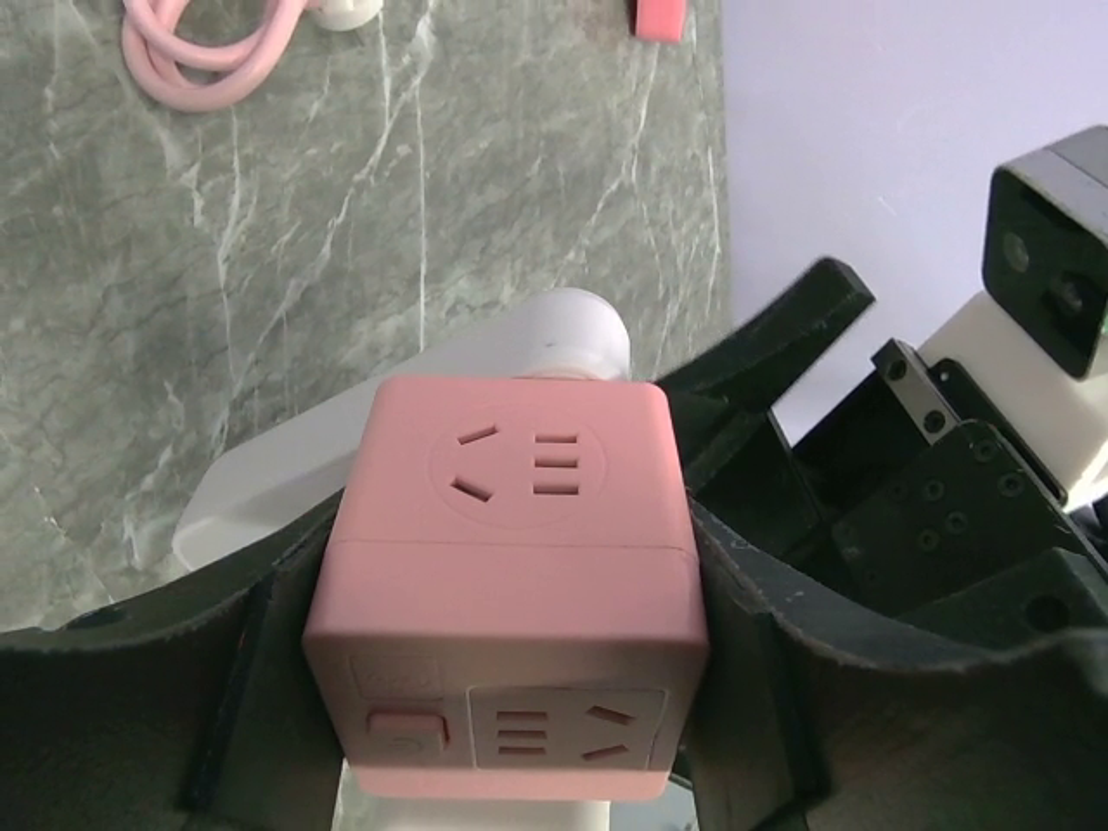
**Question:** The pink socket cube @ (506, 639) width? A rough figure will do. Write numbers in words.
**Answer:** six centimetres

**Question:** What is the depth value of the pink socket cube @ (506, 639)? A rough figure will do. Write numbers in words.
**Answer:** nine centimetres

